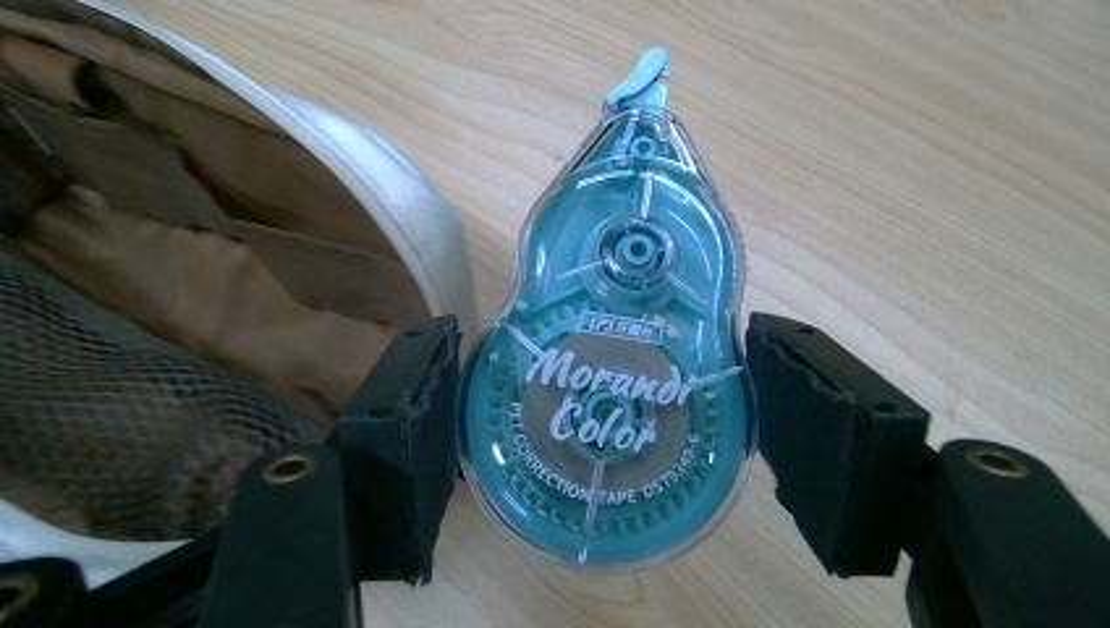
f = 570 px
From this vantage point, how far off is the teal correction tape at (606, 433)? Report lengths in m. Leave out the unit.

0.082

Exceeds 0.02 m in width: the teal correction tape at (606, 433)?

yep

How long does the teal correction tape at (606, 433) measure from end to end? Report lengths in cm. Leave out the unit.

6.4

